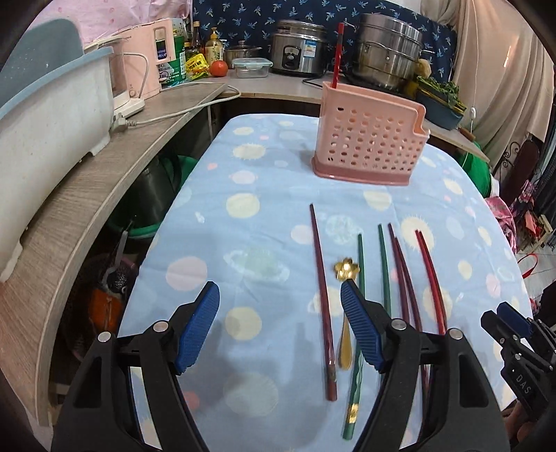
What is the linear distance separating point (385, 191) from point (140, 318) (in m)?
0.39

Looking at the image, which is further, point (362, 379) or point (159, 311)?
point (159, 311)

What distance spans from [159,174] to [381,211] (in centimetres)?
50.9

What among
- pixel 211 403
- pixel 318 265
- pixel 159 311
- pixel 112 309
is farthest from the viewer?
pixel 112 309

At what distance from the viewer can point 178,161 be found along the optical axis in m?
0.57

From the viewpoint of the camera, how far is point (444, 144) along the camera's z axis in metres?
0.61

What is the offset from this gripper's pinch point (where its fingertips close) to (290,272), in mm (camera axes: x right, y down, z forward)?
(13, 16, 94)

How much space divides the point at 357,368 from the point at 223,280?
0.534 ft

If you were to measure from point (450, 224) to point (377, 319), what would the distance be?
0.33 meters

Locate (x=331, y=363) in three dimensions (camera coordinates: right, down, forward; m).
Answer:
(0.049, 0.127, 0.163)

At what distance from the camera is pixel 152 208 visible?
47.6 cm

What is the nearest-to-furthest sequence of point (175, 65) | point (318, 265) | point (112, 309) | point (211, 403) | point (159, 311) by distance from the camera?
point (211, 403), point (159, 311), point (318, 265), point (112, 309), point (175, 65)

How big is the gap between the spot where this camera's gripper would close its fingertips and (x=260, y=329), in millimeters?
84

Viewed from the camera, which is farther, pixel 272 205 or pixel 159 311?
pixel 272 205

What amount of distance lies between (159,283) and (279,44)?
89.6 cm

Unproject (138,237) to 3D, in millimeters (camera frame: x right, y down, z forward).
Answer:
(-338, 30, 435)

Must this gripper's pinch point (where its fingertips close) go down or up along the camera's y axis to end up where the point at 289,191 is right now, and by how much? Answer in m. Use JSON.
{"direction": "up", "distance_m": 0.084}

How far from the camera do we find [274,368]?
160 mm

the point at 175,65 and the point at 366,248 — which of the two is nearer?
the point at 366,248

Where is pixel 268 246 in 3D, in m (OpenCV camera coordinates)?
(-0.012, 0.024, 0.244)

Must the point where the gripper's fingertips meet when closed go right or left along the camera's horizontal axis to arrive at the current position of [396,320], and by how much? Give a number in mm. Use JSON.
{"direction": "right", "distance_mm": 49}

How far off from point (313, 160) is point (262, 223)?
0.17m

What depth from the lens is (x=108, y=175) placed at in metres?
0.22

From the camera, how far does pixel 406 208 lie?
29.8 cm

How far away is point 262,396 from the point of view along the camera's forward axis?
142mm

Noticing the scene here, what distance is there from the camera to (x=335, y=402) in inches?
5.42

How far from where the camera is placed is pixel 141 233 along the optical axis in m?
0.43
